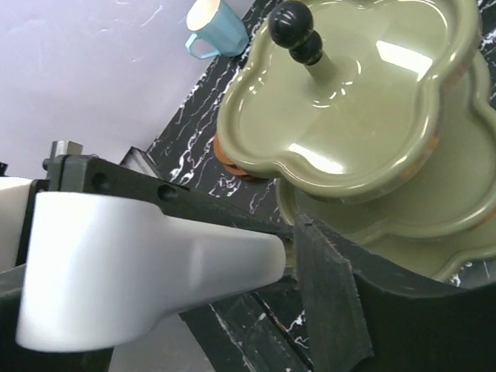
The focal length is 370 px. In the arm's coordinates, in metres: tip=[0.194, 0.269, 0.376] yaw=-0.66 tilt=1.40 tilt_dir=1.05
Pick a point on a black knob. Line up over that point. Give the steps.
Black knob: pixel (291, 23)
Going straight down, the gripper lands at: (423, 306)
Error right in the image ≈ 0.024 m, after correcting for the viewing angle (in raw pixels, the point is left of the landing spot)
Error up in the image ≈ 0.134 m
Image right, in the arm's axes = (cos(yaw), sin(yaw)) = (cos(-0.66), sin(-0.66)) = (0.790, -0.613)
Image up, in the arm's axes = (-sin(yaw), cos(yaw)) = (0.613, 0.790)
Move = error right × image right + error up × image up = 0.024 × (0.790, -0.613) + 0.134 × (0.613, 0.790) = (0.101, 0.091) m
Target = tip + move = (0.194, 0.269) + (0.101, 0.091) = (0.295, 0.360) m
Distance to move = √(0.101² + 0.091²) = 0.136 m
Lined up to begin with (within 0.02 m)? 0.136 ≥ 0.02, so no
